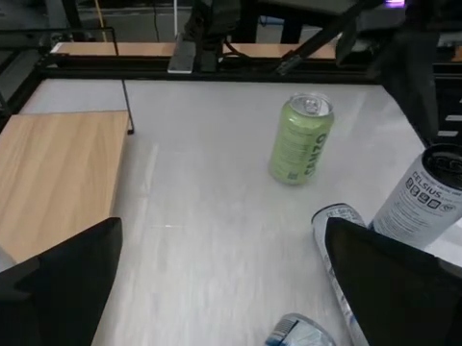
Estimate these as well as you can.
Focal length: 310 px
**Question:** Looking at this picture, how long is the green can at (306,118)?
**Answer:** About 0.126 metres.

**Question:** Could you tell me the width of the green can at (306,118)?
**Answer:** About 0.060 metres.

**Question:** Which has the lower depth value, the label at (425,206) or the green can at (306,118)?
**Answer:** The label.

